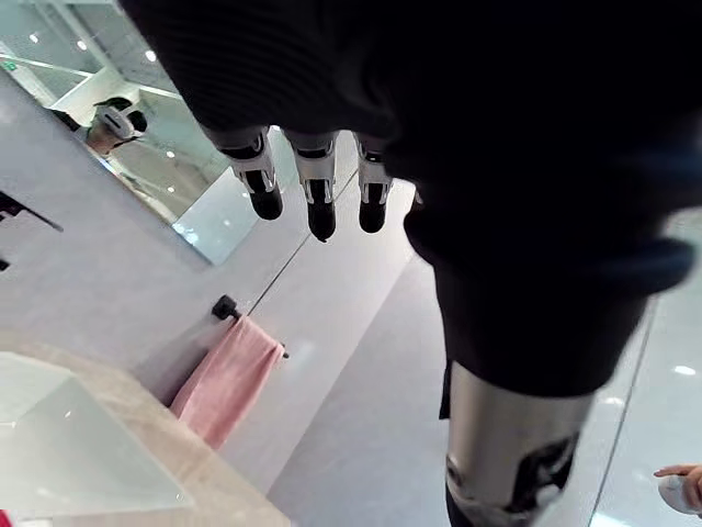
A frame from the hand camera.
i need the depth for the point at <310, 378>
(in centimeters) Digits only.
139.7
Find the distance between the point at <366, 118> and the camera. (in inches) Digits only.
2.6
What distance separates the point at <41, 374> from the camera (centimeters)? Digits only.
43.8
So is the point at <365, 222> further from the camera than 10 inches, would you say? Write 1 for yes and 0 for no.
0
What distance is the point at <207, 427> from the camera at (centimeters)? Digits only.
85.2
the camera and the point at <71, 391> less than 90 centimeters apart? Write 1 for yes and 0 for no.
1
